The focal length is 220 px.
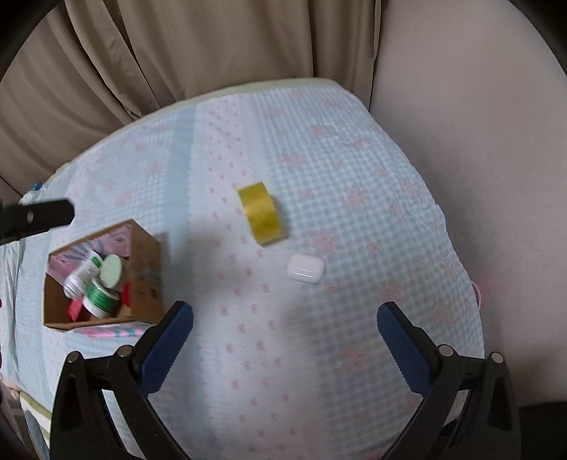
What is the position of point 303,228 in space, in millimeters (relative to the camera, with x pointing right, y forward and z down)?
(34, 372, -21)

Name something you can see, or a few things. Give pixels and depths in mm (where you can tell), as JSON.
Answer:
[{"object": "beige curtain", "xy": [177, 53]}, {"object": "white bottle", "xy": [82, 274]}, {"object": "small white case", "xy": [306, 269], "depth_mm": 331}, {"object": "cardboard box", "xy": [145, 258], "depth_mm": 309}, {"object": "pale green lid", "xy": [112, 271], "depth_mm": 313}, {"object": "green-labelled jar", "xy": [101, 298], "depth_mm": 274}]

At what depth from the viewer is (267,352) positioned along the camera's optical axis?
11.43 inches

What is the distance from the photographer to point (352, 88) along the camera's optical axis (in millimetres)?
682

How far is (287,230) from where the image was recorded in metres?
0.373

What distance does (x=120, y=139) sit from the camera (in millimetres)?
537

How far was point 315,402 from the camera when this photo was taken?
0.826 ft

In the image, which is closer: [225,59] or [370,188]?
[370,188]

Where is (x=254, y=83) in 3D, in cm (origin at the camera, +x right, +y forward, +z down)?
(-10.2, 60.9, -54.3)

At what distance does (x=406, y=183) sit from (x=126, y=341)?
2.126 feet

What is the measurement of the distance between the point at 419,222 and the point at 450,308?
0.577ft

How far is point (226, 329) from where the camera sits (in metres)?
0.310

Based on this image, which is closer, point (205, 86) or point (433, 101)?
point (433, 101)

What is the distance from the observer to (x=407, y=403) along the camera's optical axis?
228 millimetres

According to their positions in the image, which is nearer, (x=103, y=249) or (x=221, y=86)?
(x=103, y=249)

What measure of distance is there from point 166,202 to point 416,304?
518mm

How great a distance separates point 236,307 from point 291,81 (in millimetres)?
718

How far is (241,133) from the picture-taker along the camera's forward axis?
48.3 cm
